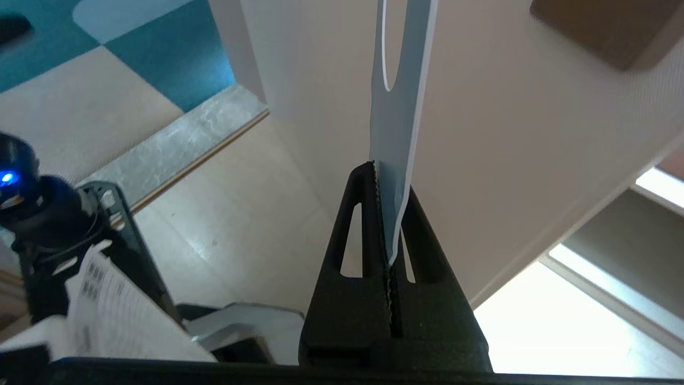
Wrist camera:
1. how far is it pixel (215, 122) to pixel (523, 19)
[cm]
126.4 cm
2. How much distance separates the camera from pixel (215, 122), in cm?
132.3 cm
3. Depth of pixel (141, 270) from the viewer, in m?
0.469 m
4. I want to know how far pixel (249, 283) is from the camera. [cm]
100.5 cm
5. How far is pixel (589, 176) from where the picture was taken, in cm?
24.0 cm
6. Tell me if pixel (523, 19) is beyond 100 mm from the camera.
Yes
